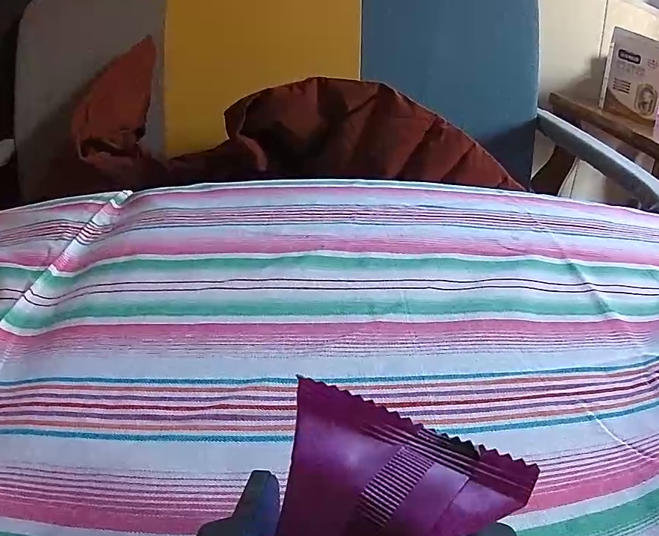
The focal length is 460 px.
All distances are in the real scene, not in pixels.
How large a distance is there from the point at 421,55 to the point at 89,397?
85.0 cm

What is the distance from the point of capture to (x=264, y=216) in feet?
1.063

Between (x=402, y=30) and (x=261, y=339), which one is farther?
(x=402, y=30)

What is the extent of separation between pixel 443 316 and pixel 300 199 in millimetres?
165

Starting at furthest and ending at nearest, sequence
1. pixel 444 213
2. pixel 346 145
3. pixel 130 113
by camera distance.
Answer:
pixel 130 113 → pixel 346 145 → pixel 444 213

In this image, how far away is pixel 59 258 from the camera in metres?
0.281

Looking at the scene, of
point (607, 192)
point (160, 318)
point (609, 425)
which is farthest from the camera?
point (607, 192)

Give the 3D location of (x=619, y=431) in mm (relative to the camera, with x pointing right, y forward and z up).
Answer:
(128, 162, -66)

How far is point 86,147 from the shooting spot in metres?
0.612

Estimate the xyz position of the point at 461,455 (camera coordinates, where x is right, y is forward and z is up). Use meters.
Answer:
(0.026, 0.083, -0.037)

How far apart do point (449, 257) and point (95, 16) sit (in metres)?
0.918

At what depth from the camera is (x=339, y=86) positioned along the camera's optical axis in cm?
51.6

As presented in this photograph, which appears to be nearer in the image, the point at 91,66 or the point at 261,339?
the point at 261,339

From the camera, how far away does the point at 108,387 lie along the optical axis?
17.5cm

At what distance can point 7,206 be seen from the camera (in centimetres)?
88.3

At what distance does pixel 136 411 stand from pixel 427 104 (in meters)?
0.827

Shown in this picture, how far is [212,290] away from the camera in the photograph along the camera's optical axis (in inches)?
9.51

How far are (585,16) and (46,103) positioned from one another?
137.9 cm

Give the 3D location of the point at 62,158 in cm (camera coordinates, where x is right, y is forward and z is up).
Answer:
(-41.9, 62.8, 19.3)

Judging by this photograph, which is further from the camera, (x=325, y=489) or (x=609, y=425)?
(x=609, y=425)

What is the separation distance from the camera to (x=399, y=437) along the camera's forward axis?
0.089 metres

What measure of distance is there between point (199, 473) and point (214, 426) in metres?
0.022

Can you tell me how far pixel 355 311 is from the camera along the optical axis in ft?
0.751
